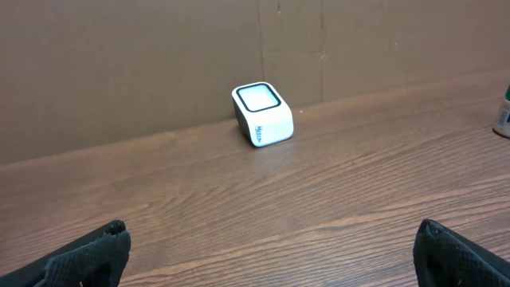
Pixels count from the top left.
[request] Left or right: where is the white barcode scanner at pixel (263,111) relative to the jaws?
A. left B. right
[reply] B
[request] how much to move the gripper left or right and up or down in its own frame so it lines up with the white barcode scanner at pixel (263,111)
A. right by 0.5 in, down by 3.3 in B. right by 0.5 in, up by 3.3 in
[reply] A
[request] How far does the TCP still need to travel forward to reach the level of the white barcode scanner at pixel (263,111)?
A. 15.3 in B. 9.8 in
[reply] A
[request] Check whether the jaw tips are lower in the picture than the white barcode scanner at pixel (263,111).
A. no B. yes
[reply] B
